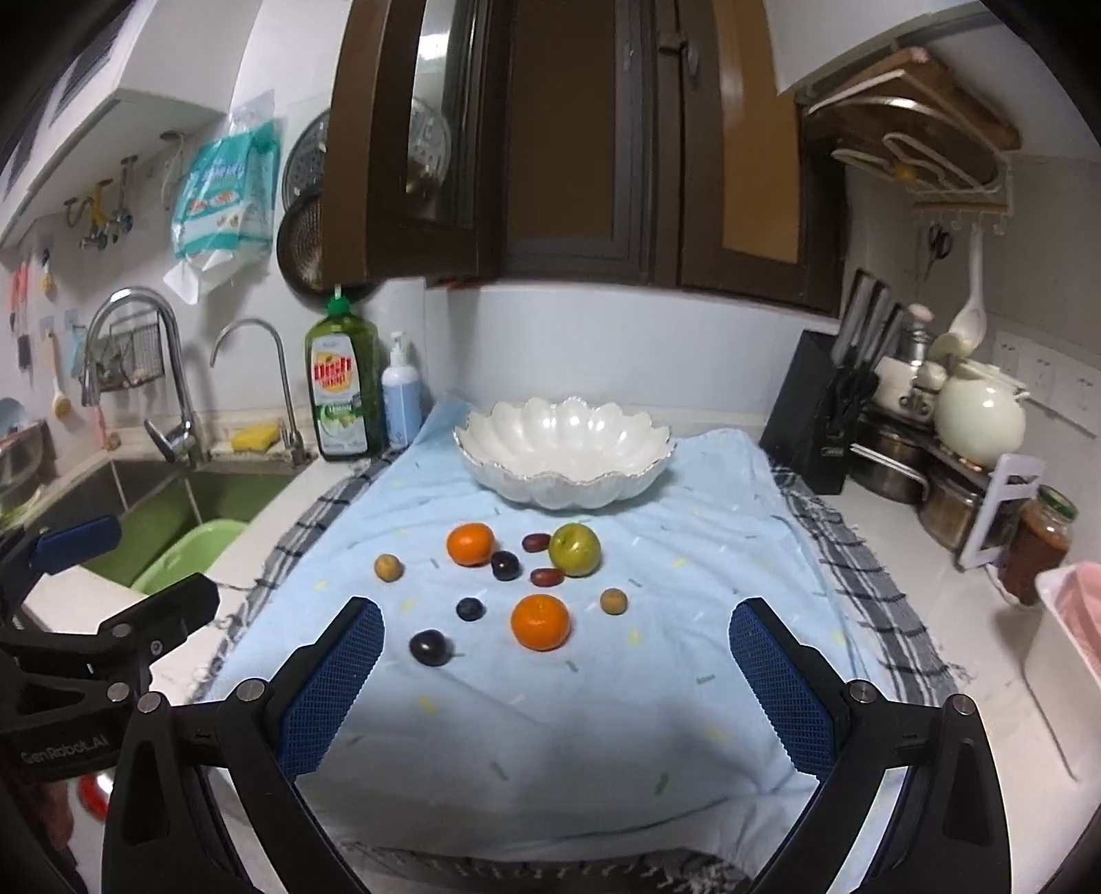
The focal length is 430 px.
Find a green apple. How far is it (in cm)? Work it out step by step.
Position in the image: (575, 547)
Edge pixels: (556, 531), (594, 569)
Size in pixels = sqrt((594 - 556)**2 + (569 - 531)**2) = 54 px
Actual size ~ 4.9 cm
Depth = focal length * actual size / size in pixels = 430 * 4.9 / 54 = 39.0 cm
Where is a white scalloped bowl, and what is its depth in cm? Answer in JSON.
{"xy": [571, 454], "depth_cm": 62.2}
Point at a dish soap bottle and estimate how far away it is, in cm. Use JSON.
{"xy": [342, 346], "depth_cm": 52.3}
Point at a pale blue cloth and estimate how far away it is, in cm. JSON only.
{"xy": [628, 740], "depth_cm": 22.9}
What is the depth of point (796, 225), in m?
0.611
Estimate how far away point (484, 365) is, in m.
0.657
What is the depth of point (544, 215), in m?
0.682
